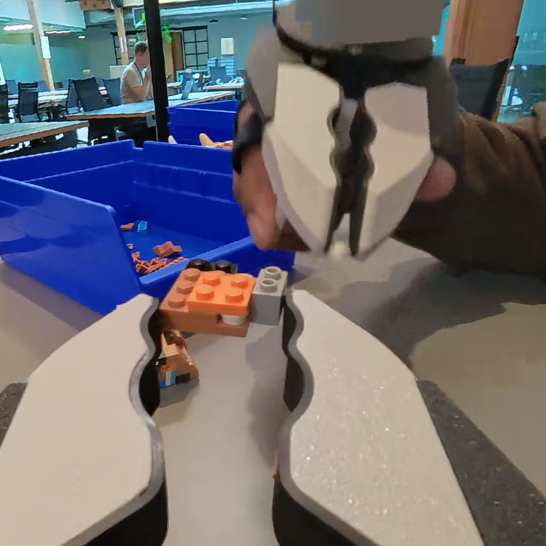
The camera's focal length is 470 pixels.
<question>distance from camera to point column 226, row 439?
1: 697 millimetres
2: 244 millimetres
3: 1178 millimetres
4: 412 millimetres</question>
<answer>2</answer>
<question>what is distance of point column 118, row 440 to the camera
1: 40 millimetres
2: 75 millimetres</question>
<answer>2</answer>
<question>Which one is farther, camera-wise: point column 44, row 528 or point column 91, row 271?
1: point column 91, row 271
2: point column 44, row 528</question>
<answer>1</answer>
<question>Depth-wise, how much farther is point column 461, row 304 than point column 254, row 534?
1: 431 millimetres
2: 214 millimetres</question>
<answer>2</answer>
<question>From this vantage point, how far off is point column 532, row 373?
1: 108 millimetres
2: 526 millimetres
3: 310 millimetres
4: 183 millimetres</question>
<answer>3</answer>
<question>Measure point column 532, row 373 to point column 254, row 534, straight line.
1: 114 millimetres
2: 214 millimetres</question>
<answer>2</answer>
